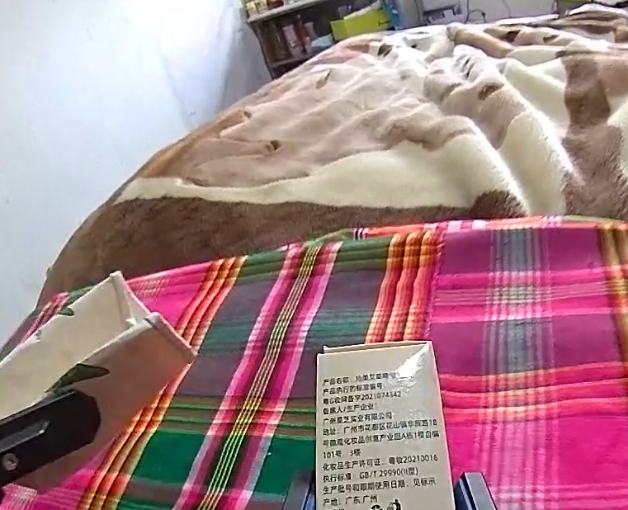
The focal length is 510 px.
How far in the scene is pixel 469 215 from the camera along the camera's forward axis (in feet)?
1.523

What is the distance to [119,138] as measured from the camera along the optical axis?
1.592 m

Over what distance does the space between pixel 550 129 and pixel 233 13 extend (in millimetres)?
1975

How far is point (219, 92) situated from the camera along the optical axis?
2.053 m

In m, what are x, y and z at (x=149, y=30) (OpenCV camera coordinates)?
(-0.621, -0.858, 1.706)

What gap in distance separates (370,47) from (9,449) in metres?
1.379

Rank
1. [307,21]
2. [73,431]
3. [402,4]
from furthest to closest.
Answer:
1. [307,21]
2. [402,4]
3. [73,431]

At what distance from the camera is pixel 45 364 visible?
0.599 ft

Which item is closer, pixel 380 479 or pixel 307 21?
pixel 380 479

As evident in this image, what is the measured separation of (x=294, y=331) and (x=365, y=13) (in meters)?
2.106

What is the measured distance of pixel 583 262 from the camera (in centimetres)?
26.4

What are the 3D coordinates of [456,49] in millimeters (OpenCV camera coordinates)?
(307, -487, 1082)

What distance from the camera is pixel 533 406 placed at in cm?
19.3

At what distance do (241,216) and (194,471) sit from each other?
1.232ft

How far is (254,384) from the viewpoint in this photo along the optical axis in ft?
0.875

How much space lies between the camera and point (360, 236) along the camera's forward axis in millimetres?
365

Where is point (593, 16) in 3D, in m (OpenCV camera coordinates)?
(0.745, -0.729, 1.182)

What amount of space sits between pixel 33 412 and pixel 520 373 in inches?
7.74

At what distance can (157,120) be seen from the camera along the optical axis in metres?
1.746

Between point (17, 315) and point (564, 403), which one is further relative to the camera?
point (17, 315)

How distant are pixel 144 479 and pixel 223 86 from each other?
2.051 m

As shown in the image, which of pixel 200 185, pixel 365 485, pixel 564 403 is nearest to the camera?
pixel 365 485

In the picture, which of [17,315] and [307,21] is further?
[307,21]
